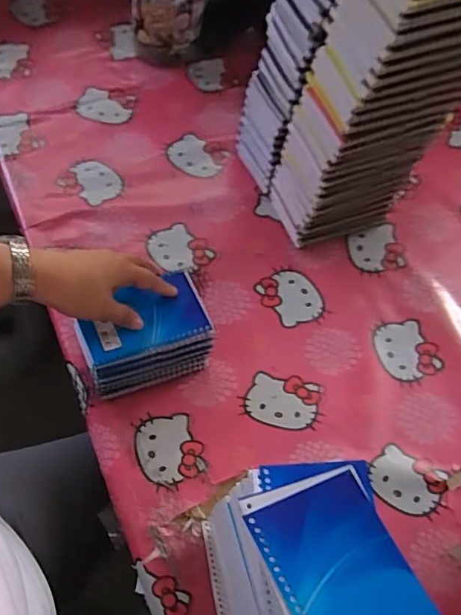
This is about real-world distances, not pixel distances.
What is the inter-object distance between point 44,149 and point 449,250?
56.0 centimetres

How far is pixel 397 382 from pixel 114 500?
1.175 ft

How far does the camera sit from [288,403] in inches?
23.47

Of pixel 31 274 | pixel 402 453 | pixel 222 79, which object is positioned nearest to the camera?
pixel 31 274

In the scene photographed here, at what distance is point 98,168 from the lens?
2.454ft

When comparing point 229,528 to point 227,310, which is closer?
point 229,528

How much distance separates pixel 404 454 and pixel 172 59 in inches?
26.01

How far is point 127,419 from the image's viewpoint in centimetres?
54.7

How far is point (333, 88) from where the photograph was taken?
603 mm

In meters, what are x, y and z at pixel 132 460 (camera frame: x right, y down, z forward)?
(-0.105, 0.167, 0.519)

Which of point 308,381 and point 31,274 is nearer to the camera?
point 31,274

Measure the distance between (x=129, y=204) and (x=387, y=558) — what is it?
22.35 inches

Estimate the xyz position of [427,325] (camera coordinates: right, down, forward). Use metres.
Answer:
(0.233, 0.037, 0.691)

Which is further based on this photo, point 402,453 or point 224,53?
point 224,53

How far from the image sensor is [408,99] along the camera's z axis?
0.60 meters

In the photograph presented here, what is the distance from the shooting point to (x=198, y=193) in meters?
0.77

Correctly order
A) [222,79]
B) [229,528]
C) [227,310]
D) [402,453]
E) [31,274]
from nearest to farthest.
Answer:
[229,528], [31,274], [402,453], [227,310], [222,79]

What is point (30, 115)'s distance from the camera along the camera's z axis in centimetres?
79.2

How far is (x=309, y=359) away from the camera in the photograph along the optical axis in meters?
0.64

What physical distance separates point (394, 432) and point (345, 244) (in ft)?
0.87

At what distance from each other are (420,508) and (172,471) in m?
0.27

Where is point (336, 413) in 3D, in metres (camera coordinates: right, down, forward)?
(0.118, 0.128, 0.596)

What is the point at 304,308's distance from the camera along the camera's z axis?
0.68m
